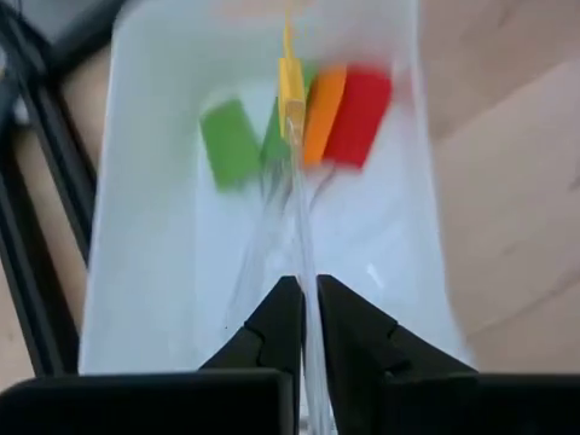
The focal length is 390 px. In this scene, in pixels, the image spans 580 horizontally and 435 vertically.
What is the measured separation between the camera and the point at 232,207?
0.239 m

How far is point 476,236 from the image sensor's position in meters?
0.202

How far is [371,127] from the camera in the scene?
22.4 cm

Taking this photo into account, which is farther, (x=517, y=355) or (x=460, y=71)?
(x=460, y=71)

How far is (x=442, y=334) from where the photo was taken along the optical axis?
0.194 m

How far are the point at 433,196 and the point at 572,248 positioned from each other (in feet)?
0.219

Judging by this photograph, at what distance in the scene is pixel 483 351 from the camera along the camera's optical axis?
18.9 centimetres

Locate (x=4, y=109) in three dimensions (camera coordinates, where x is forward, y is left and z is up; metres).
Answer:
(0.274, 0.210, 0.079)

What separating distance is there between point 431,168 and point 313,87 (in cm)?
8.2

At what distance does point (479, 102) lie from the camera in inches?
8.60

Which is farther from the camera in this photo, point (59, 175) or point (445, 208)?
point (59, 175)

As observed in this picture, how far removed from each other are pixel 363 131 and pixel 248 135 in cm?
6.9

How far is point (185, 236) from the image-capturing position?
23.7 centimetres

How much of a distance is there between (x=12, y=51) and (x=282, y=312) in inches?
12.07

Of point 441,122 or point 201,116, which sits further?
point 201,116

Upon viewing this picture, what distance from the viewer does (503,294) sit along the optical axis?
19.3cm

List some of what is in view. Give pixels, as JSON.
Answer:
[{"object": "yellow spatula", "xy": [291, 83]}, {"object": "white bin", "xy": [151, 284]}]

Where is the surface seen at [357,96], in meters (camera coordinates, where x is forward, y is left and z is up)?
(0.228, -0.038, 0.070)
